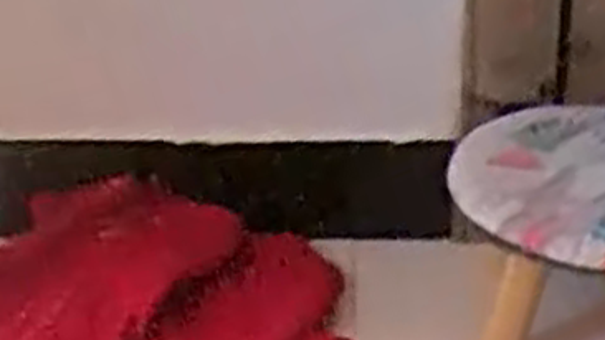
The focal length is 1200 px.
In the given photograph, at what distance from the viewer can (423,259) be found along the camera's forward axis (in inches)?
47.81

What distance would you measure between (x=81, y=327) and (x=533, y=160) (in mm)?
415

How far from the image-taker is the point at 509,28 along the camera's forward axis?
1142 millimetres

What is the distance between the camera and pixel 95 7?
0.95 m

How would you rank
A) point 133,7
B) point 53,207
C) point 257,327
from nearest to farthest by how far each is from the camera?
point 133,7, point 257,327, point 53,207

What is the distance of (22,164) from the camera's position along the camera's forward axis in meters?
1.23

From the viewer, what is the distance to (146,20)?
97.4 cm

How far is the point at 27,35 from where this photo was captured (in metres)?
1.03

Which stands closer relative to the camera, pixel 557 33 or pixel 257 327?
pixel 257 327

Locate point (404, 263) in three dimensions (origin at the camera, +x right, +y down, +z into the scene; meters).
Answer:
(0.103, 0.094, 1.219)

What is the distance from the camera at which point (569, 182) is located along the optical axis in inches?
39.27

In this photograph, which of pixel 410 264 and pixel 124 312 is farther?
pixel 410 264

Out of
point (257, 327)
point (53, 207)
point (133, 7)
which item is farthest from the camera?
point (53, 207)

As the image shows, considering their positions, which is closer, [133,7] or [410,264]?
[133,7]

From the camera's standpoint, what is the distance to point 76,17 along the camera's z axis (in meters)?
0.99

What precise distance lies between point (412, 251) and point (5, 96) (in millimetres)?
428

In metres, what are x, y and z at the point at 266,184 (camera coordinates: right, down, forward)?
(-0.035, 0.014, 1.196)

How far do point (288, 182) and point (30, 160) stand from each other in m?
0.27

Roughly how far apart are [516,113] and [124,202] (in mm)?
371

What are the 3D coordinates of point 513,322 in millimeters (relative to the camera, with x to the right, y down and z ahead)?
(183, 133, 1046)

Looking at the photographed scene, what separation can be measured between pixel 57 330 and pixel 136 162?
0.21 meters

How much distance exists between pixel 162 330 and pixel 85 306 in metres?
0.07

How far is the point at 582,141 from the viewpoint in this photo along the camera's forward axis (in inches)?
41.44
